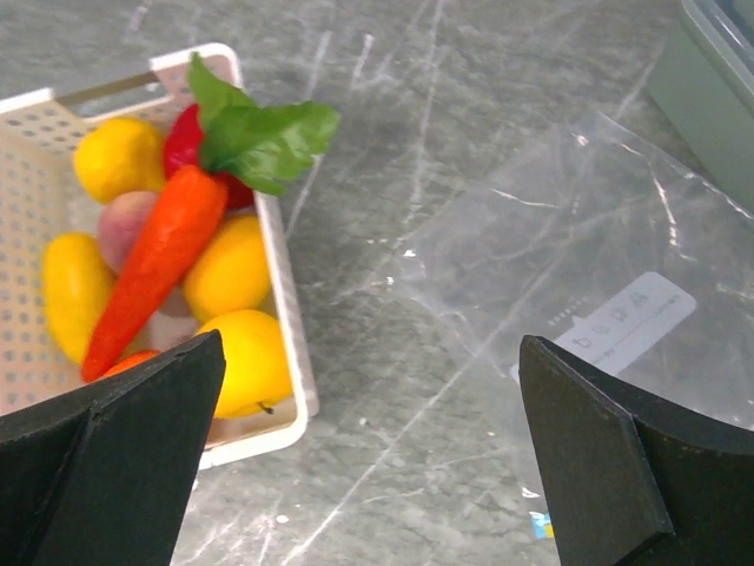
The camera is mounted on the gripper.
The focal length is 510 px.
[request] Is the carrot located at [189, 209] inside a full-height crop that spans from the image's right edge to the gripper?
[reply] no
[request] Which of the image's two halves, right or left, should you print if you want the red pepper located at [185, 136] out of the print?
[reply] right
[request] Should a person facing the camera turn right to look at the carrot?
[reply] yes
